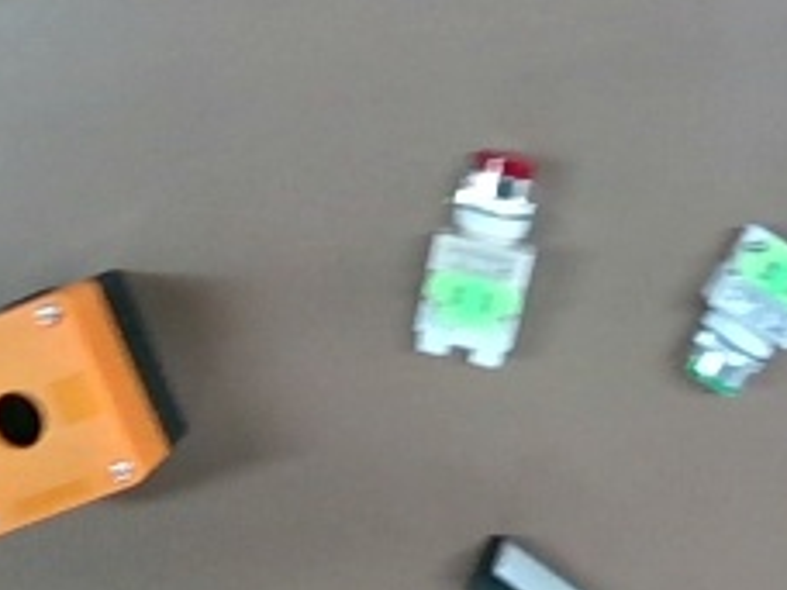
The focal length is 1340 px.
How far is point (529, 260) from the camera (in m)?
0.538
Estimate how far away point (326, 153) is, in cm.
53.8
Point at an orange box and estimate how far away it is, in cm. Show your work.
Location: (43, 408)
Opposite edges: (3, 313), (82, 500)
Span in the image = √((82 − 3)² + (500 − 313)²) = 203 px
Real span ≈ 7.5 cm
Distance from the camera = focal length × real span / span in the image = 1340 × 7.5 / 203 = 49.5 cm
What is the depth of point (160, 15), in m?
0.531
